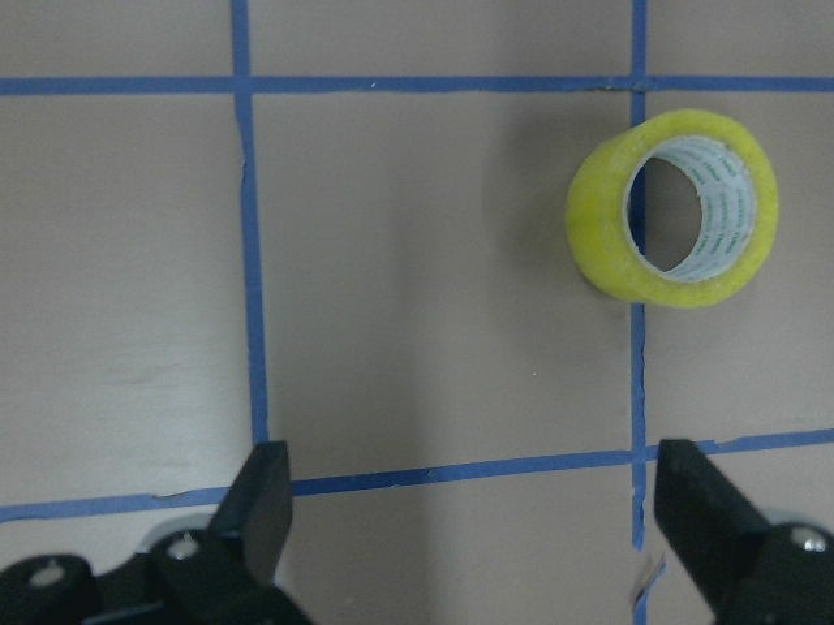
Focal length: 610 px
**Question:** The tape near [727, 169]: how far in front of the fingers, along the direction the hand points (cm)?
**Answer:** 22.2 centimeters

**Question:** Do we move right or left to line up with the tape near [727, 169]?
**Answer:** right

